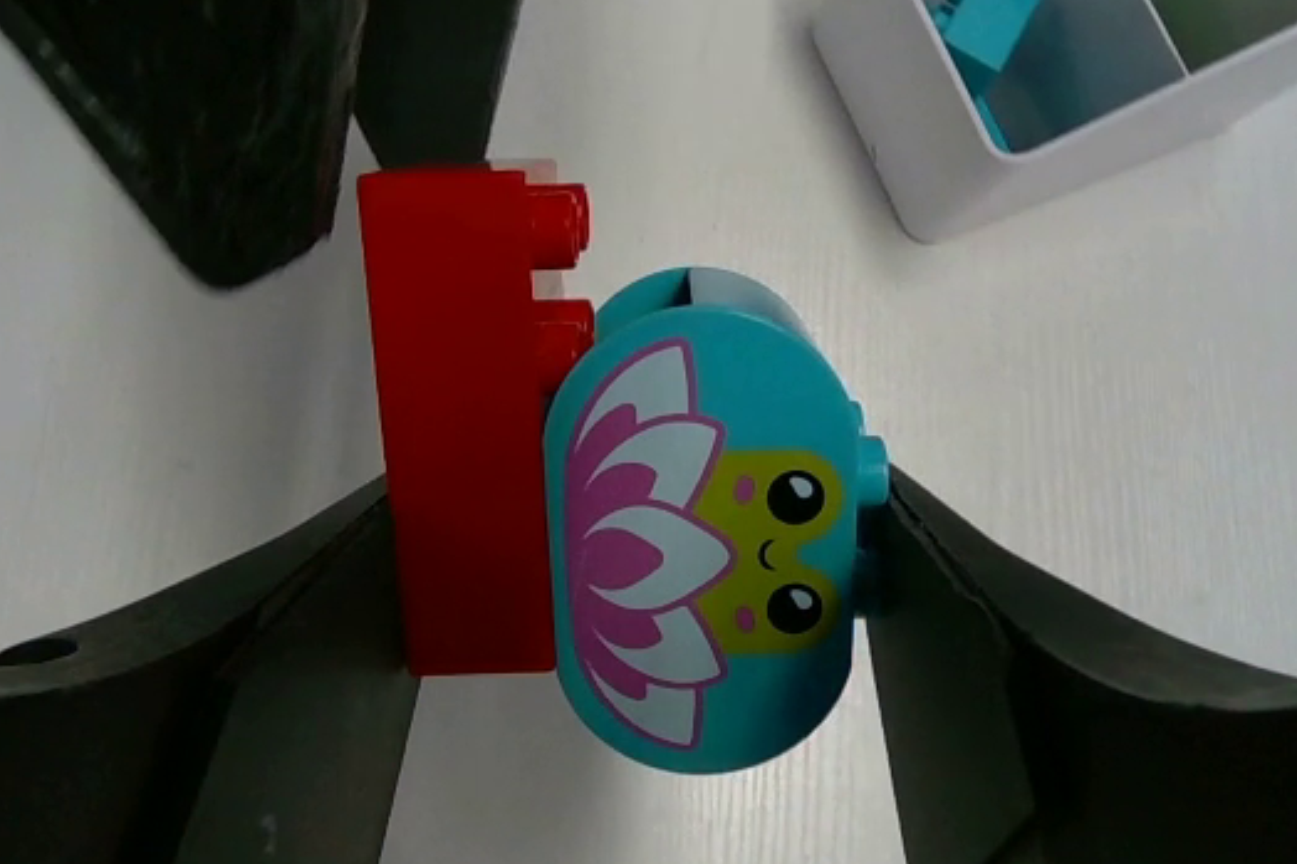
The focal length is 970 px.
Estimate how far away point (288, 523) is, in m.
0.285
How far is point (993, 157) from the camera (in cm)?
26.3
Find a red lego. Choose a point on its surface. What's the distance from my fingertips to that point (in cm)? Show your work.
Where the fingertips would meet: pixel (652, 484), depth ≈ 14.9 cm
Red lego: pixel (476, 355), depth ≈ 11.4 cm
Forward = object depth − fingertip depth = 11.4 − 14.9 = -3.5 cm
Right of the fingertips ≈ -1.9 cm
Down from the fingertips ≈ -1.9 cm
Straight-line distance = √(forward² + right² + down²) = √((-3.5)² + (-1.9)² + (-1.9)²) = 4.4 cm
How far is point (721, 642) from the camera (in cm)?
12.2
